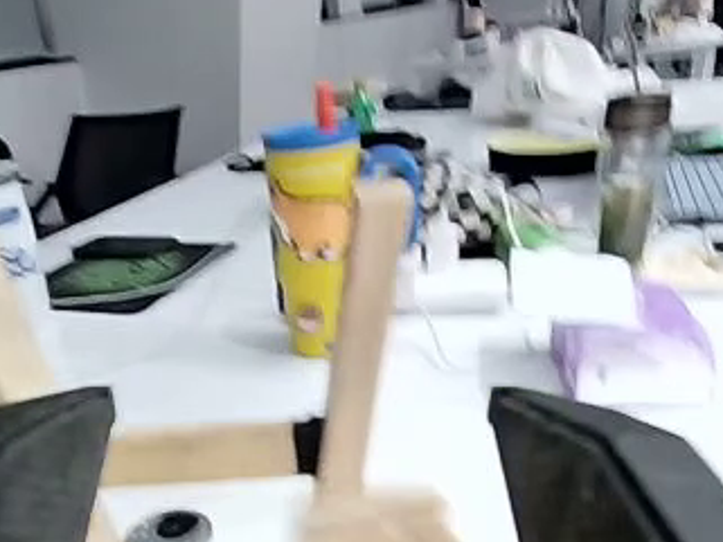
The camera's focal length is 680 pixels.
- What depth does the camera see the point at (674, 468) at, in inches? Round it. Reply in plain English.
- The point at (674, 468) appears at a camera distance of 3 inches.
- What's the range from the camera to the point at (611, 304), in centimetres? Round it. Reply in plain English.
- The distance between the lens and the point at (611, 304) is 55 centimetres.
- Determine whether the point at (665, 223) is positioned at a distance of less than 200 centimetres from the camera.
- yes
